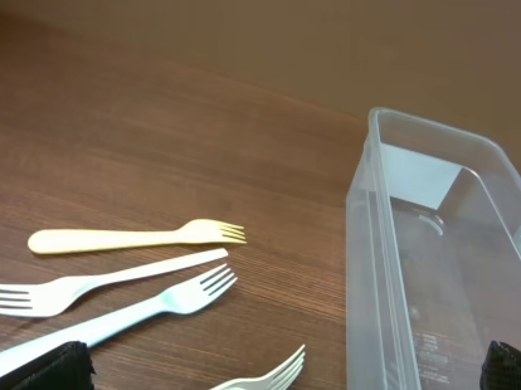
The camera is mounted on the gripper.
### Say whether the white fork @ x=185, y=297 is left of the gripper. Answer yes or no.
Yes.

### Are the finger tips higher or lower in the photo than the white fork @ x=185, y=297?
In the photo, the finger tips appear lower than the white fork @ x=185, y=297.

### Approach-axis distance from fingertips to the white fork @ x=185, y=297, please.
The fingertips would draw level with the white fork @ x=185, y=297 after a forward move of 0.161 m.

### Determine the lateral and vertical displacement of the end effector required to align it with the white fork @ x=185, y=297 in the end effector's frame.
To line the gripper up with the white fork @ x=185, y=297 in its own frame, it should move 0.072 m to the left and 0.104 m down.

